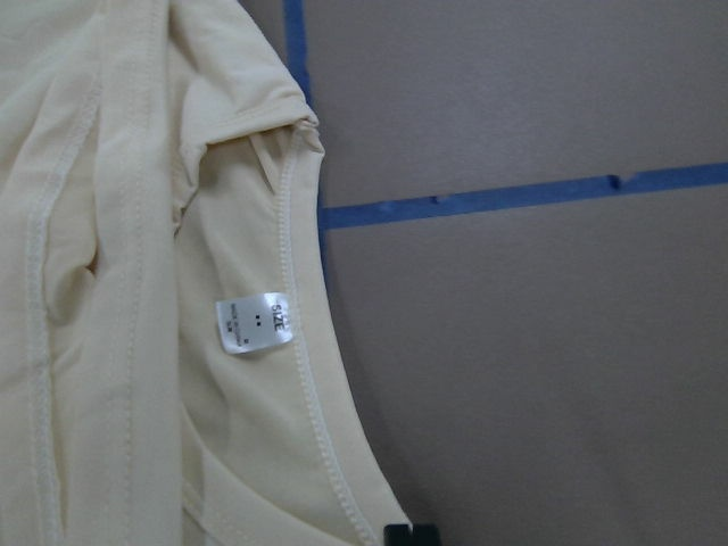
Looking at this photo, would you say the spot at (118, 71) is nearer to the camera than the spot at (677, 444)?
=> no
I'm wondering how far the spot at (361, 528) is from the spot at (677, 444). Measure in inches. No need to be exact.
=> 5 inches
From where this photo was taken, how far away is the spot at (555, 198) (inches)? No need to be exact.
=> 9 inches
Can you tell me which is farther away, the spot at (361, 528) or the spot at (521, 107)?
=> the spot at (521, 107)
i need the depth for the spot at (634, 375)
Measure in inches. No need to be exact.
=> 8 inches
